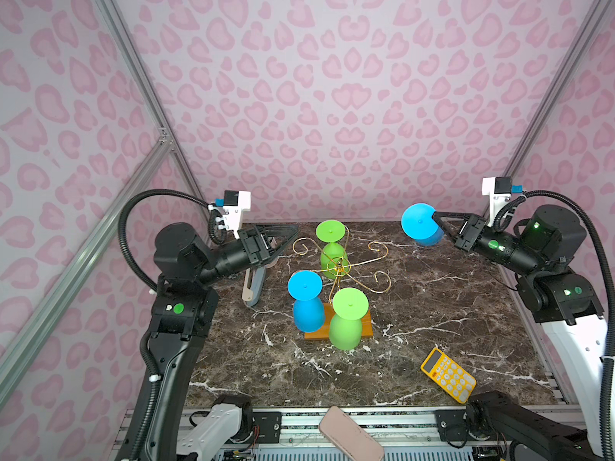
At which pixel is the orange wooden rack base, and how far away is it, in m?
(366, 324), 0.918 m
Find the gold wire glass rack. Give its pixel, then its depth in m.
(341, 266), 0.687 m
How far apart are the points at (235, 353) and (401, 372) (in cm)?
50.2
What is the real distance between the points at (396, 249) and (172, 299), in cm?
84.9
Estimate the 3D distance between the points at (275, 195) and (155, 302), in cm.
77.0
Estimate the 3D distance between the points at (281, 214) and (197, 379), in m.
0.683
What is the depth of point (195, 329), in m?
0.422
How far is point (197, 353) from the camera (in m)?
0.435
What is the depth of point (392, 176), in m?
1.100
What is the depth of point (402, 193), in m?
1.164
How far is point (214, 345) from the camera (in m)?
0.897
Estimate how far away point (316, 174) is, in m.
1.087
